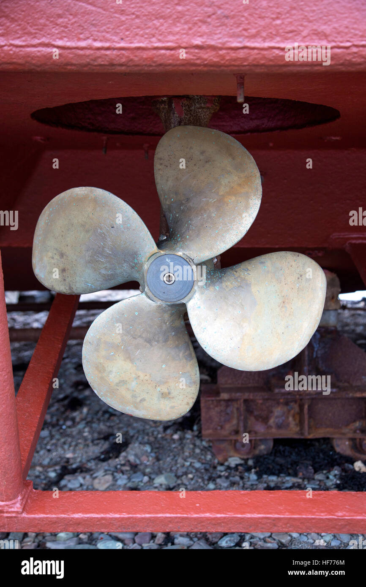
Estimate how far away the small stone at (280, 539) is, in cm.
245.1
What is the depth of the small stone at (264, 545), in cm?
240.0
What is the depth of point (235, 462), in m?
3.00
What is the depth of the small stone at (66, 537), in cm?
245.5
